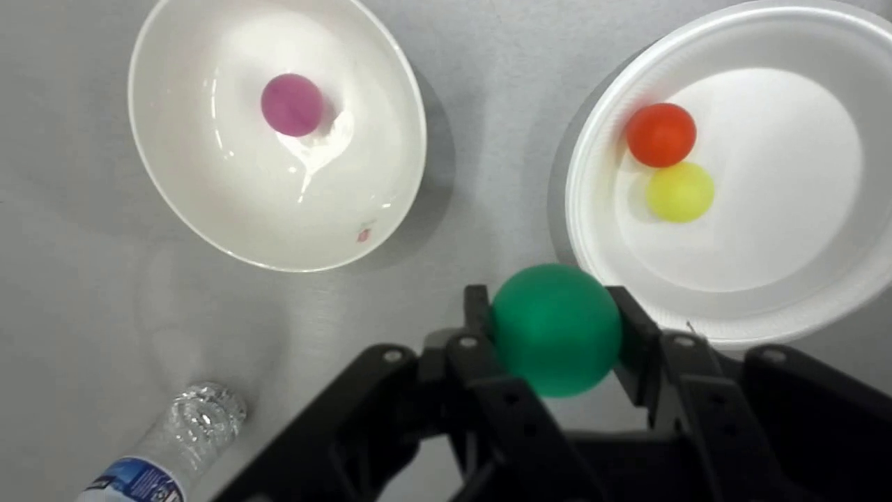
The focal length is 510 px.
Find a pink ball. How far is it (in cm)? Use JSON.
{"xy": [293, 105], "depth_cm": 32.2}
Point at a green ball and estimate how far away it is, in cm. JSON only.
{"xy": [556, 332], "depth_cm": 14.0}
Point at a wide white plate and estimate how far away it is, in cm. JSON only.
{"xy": [774, 245], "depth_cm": 35.2}
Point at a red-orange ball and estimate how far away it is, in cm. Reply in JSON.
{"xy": [660, 134], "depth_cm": 30.4}
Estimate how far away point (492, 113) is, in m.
0.349
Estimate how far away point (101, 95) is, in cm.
37.8
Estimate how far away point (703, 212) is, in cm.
32.5
